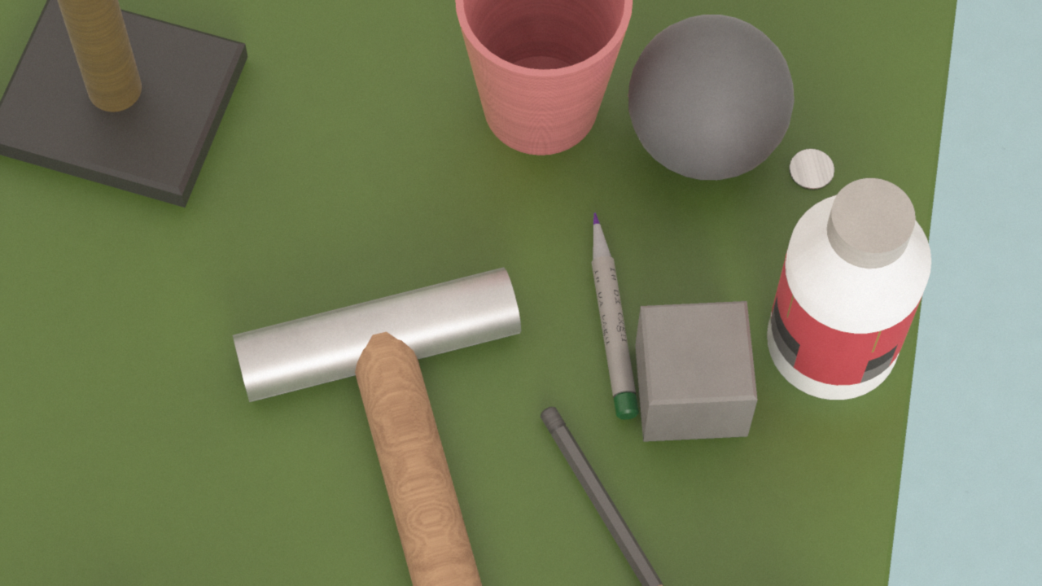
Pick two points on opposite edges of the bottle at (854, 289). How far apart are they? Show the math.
Physical span ≈ 5.1 cm
Endpoints: (783, 266), (916, 310)
Apparent span = √((916 - 783)² + (310 - 266)²) = 140 px
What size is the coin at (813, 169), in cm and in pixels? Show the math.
Physical span ≈ 1.9 cm
Endpoints: (789, 169), (834, 169)
Apparent span = 834 - 789 = 45 px
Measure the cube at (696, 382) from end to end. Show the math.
Physical span ≈ 5.4 cm
Endpoints: (692, 303), (699, 438)
Apparent span = √((699 - 692)² + (438 - 303)²) = 135 px
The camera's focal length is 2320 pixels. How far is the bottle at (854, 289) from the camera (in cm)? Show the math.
Distance from the camera = focal length · physical span / apparent span = 2320 · 5.1 / 140 = 84.5 cm
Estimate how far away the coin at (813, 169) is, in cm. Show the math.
Distance from the camera = focal length · physical span / apparent span = 2320 · 1.9 / 45 = 98.0 cm
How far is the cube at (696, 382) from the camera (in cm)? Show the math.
Distance from the camera = focal length · physical span / apparent span = 2320 · 5.4 / 135 = 92.8 cm
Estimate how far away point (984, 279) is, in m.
1.708
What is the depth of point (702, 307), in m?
0.890
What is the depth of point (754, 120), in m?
0.909
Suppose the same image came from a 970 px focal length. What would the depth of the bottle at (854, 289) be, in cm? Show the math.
Distance from the camera = focal length · physical span / apparent span = 970 · 5.1 / 140 = 35.3 cm
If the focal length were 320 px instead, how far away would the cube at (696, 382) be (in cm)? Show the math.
Distance from the camera = focal length · physical span / apparent span = 320 · 5.4 / 135 = 12.8 cm
